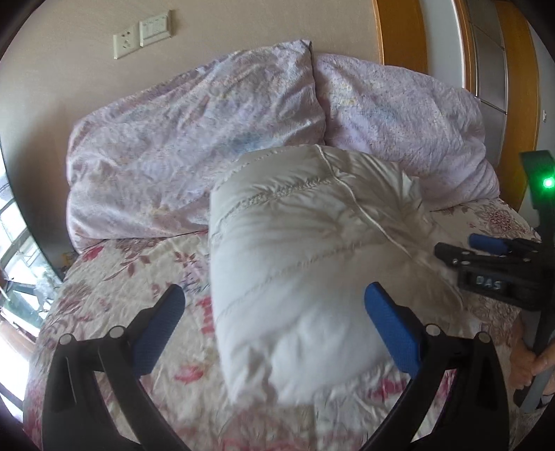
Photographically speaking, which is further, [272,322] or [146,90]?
[146,90]

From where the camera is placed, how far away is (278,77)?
32.4 cm

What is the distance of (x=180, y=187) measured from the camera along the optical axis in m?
0.343

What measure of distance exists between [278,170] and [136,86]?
46.5 cm

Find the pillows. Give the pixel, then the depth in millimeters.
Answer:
[193, 137], 337 millimeters

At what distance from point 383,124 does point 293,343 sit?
0.386 m

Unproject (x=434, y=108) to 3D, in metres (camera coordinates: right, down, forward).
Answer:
(0.334, -0.249, 0.317)

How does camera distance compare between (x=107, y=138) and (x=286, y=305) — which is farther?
(x=107, y=138)

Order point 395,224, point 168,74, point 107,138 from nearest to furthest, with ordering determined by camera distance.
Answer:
point 395,224
point 107,138
point 168,74

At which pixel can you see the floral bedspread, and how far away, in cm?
(112, 278), 28.6 cm

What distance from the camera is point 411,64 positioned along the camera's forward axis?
0.366 m

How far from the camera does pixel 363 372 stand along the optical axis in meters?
0.099

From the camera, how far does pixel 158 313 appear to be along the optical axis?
0.076 meters

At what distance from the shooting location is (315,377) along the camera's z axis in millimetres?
103

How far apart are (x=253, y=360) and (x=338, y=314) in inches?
2.47

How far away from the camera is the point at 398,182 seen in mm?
224

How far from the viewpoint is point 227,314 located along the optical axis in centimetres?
14.7

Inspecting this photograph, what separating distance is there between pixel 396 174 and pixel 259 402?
267mm

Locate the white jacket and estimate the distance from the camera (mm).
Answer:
(305, 250), 153 mm

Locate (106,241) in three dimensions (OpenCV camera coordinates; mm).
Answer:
(-388, 36, 374)
